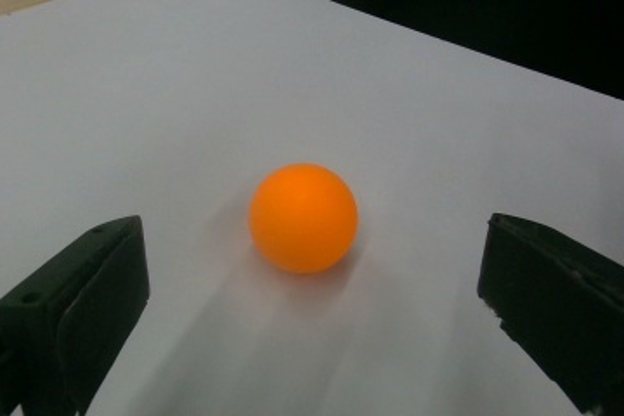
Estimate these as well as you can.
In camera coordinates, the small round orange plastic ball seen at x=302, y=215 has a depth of 12 cm.
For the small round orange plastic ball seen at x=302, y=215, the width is 4 cm.
